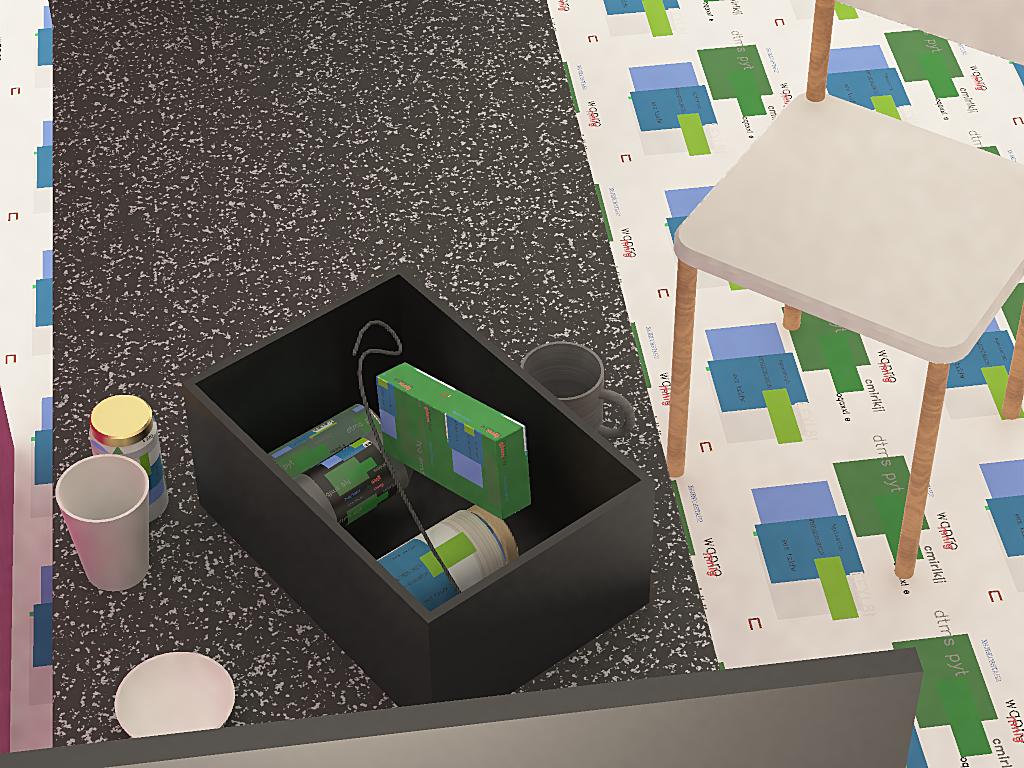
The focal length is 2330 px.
I'd like the distance from the camera to the spot at pixel (44, 531).
Options: 1.98 meters | 3.44 meters
Answer: 3.44 meters
I'd like the distance from the camera to the bowl at (174, 695).
Options: 0.47 meters | 2.14 meters | 1.00 meters | 0.22 meters
Answer: 2.14 meters
Estimate the camera's range to the cup at (108, 518).
Options: 4.28 meters | 2.26 meters
Answer: 2.26 meters
Along the viewing direction, how far away is the spot at pixel (463, 684)?
Options: 2.08 meters | 0.48 meters | 4.35 meters | 1.00 meters
Answer: 2.08 meters
I want the one farther from the camera, the box at (454, 440) or the spot at pixel (322, 39).
Options: the spot at pixel (322, 39) | the box at (454, 440)
Answer: the spot at pixel (322, 39)
When you look at this photo, can you tell me which of the two, the spot at pixel (803, 5) or the spot at pixel (151, 507), is positioned farther away from the camera that took it?
Options: the spot at pixel (803, 5) | the spot at pixel (151, 507)
Answer: the spot at pixel (803, 5)
